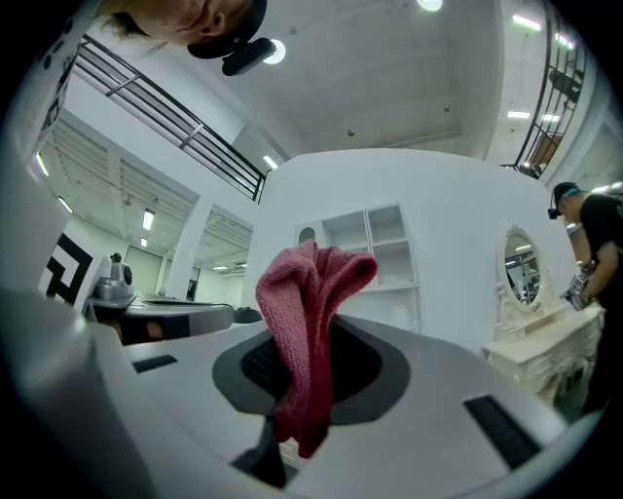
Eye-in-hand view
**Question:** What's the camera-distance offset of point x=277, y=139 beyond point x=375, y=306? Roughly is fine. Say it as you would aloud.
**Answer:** Two hundred fifty-one centimetres

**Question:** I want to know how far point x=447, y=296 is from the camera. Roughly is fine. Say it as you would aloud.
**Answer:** Eighty-two centimetres

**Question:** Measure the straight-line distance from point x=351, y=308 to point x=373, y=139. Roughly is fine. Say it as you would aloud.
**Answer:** Four hundred ninety-four centimetres

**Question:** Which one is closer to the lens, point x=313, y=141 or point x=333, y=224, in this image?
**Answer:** Point x=333, y=224

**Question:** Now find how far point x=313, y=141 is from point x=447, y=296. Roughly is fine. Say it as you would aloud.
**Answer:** Five hundred twenty-five centimetres

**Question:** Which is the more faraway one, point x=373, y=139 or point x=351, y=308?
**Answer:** Point x=373, y=139

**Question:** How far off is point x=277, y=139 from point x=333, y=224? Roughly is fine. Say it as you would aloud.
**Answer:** Three hundred eighty-two centimetres

